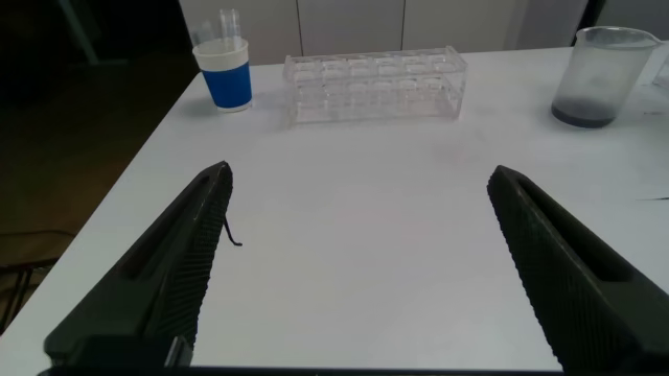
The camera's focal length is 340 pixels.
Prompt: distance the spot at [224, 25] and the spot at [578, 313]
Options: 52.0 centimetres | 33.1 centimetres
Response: 52.0 centimetres

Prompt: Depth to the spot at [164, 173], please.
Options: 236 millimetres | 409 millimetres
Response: 409 millimetres

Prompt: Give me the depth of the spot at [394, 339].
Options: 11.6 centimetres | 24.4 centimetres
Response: 24.4 centimetres

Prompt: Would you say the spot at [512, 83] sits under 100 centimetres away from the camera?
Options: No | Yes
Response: Yes

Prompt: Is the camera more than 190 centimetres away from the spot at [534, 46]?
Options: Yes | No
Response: No

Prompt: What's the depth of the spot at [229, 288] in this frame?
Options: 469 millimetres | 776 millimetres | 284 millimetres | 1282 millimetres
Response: 284 millimetres

